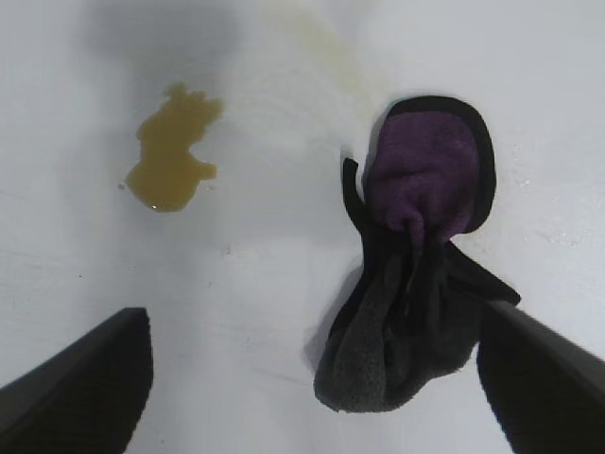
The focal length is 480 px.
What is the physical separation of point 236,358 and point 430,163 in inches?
6.22

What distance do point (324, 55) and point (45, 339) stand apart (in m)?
0.248

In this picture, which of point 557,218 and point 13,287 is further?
point 13,287

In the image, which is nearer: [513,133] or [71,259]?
[513,133]

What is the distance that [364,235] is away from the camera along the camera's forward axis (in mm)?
264

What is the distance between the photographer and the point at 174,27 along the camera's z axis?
0.953 feet

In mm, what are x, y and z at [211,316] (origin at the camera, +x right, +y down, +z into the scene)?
(-56, 60, 291)

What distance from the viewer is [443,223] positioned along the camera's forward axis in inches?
9.68

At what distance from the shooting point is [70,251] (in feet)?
1.015

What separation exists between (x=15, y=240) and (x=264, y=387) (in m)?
0.187

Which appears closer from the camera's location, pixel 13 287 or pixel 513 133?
pixel 513 133

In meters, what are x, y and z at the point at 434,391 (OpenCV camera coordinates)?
(0.070, 0.094, 0.264)

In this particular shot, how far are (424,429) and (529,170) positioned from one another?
14.9cm

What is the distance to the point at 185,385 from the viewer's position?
0.295 metres

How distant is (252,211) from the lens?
28.2 cm

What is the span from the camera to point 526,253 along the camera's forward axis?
25.0 centimetres

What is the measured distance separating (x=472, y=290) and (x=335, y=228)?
79mm

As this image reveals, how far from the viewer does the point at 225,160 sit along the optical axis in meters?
0.286

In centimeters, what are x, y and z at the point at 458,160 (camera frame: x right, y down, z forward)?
(7.9, -2.9, 25.0)

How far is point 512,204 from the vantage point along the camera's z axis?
251mm

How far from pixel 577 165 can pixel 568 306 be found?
0.234 ft
